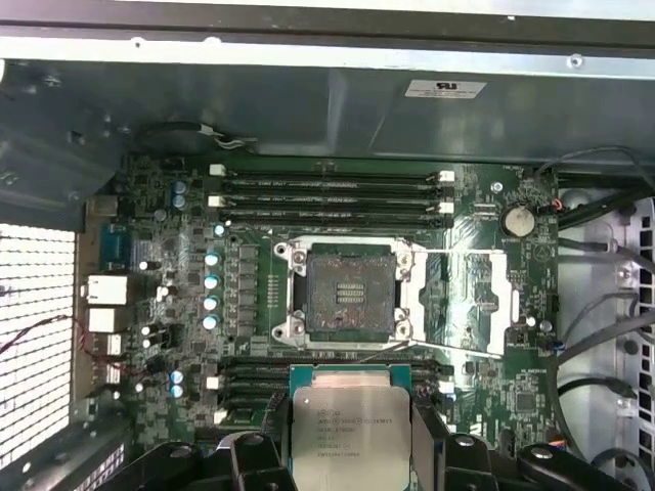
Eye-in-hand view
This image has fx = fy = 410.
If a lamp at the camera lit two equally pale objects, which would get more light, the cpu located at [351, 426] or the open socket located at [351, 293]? The cpu
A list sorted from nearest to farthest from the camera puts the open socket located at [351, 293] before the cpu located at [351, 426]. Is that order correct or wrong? Wrong
